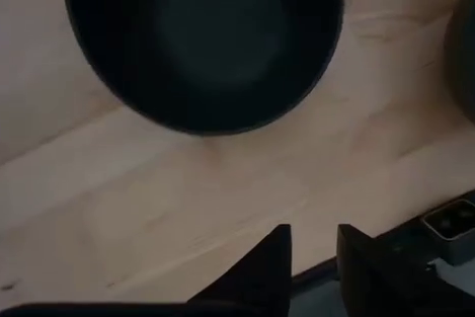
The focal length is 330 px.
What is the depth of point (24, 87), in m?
0.249
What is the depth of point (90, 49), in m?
0.184
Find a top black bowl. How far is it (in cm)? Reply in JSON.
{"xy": [211, 64], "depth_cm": 24.9}
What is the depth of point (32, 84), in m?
0.249
